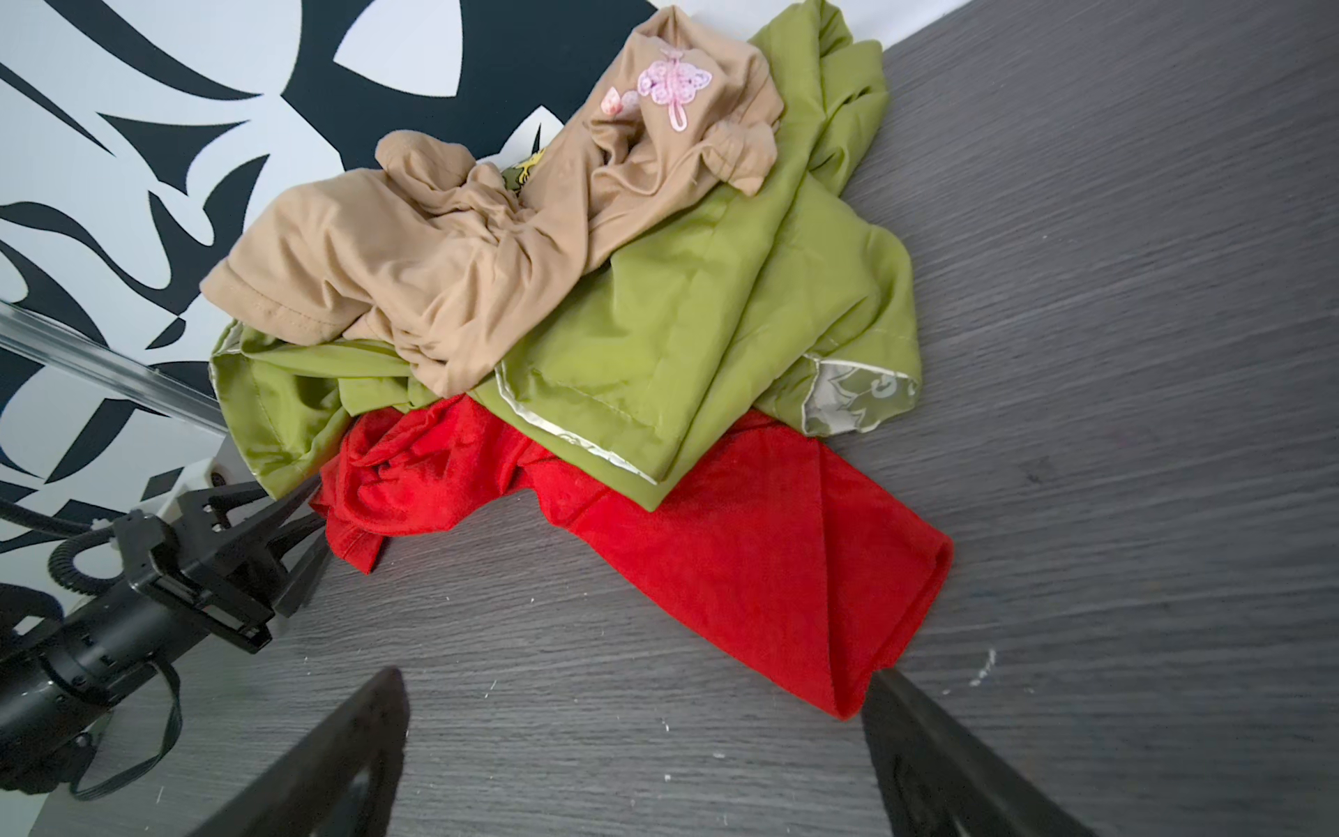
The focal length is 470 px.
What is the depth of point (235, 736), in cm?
31.9
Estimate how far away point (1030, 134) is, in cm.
20.7
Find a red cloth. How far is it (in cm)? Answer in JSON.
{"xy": [783, 556], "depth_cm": 17.1}
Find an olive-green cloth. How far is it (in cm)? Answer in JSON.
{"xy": [755, 303], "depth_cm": 19.2}
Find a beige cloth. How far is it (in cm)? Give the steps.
Position in the image: (406, 254)
Edges: (285, 340), (769, 75)
Size in pixels = √((769 − 285)² + (340 − 75)²) = 552 px
Actual size ≈ 26.8 cm
Depth = focal length × actual size / size in pixels = 470 × 26.8 / 552 = 22.8 cm
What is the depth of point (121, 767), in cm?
38.6
